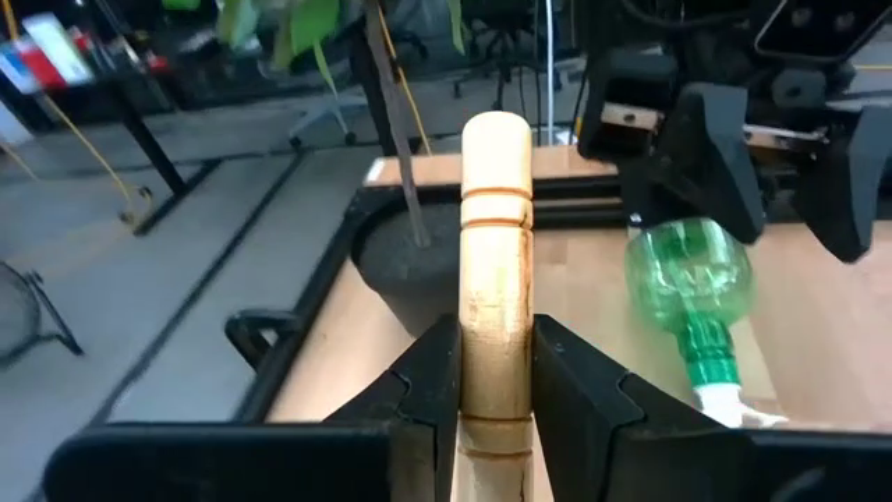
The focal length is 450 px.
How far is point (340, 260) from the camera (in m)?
0.497
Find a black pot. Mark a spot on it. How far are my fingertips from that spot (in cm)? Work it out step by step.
Where the fingertips would meet: at (491, 334), depth ~ 11.0 cm
Black pot: at (407, 272), depth ~ 33.6 cm
Forward = object depth - fingertip depth = 33.6 - 11.0 = 22.6 cm
Right of the fingertips ~ -4.2 cm
Down from the fingertips ~ -0.6 cm
Straight-line distance = sqrt(forward**2 + right**2 + down**2) = sqrt(22.6**2 + (-4.2)**2 + (-0.6)**2) = 23.0 cm
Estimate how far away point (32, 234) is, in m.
2.521
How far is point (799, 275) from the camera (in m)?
0.379
